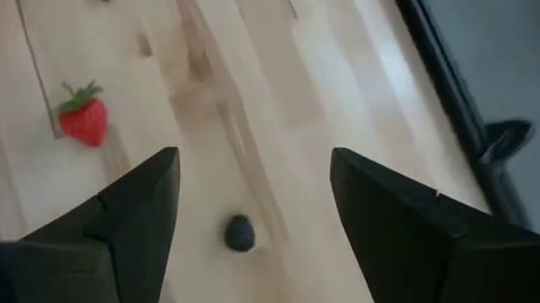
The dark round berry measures 2.4 cm across.
